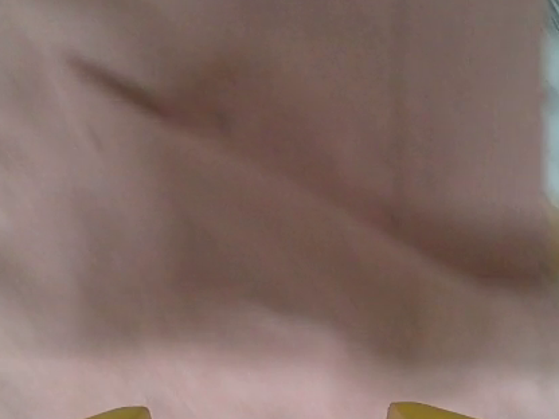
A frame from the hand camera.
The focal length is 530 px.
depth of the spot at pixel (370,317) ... 13 cm
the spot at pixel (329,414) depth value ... 13 cm
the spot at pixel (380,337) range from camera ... 13 cm
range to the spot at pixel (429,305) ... 13 cm
